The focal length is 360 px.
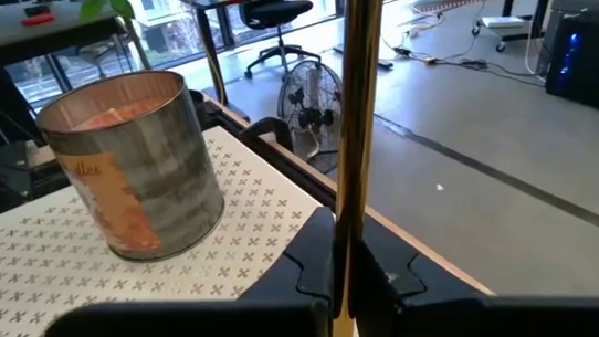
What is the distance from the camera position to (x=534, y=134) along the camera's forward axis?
1.905 m

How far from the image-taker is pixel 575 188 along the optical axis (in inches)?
62.30

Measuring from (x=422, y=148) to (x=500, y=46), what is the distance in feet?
5.080

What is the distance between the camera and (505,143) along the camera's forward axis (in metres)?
1.870

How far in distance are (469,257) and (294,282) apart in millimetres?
1493

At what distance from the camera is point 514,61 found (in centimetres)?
257.2

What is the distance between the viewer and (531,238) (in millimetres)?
1401

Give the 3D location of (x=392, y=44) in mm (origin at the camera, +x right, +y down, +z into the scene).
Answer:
(787, -1042, 2962)

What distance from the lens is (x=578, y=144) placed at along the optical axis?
181.1 cm

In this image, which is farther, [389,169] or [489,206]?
[389,169]

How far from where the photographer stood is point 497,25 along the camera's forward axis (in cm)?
291.3

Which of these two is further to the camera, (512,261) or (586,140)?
(586,140)

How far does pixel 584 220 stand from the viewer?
144.1cm

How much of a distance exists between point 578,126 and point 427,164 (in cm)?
93.7

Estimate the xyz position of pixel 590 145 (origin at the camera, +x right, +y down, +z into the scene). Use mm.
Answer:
(1513, -121, 1793)

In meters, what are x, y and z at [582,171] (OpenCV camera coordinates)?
(1.357, 0.016, 1.656)

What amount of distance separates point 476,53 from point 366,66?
10.222ft

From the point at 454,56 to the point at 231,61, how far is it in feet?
5.642

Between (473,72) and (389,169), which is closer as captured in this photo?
(389,169)

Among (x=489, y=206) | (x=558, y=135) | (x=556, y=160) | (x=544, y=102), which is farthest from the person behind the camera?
(x=544, y=102)

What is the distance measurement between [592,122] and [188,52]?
9.591ft

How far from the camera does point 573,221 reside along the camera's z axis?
4.728ft

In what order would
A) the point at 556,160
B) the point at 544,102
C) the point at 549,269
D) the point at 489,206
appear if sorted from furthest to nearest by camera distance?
the point at 544,102
the point at 556,160
the point at 489,206
the point at 549,269
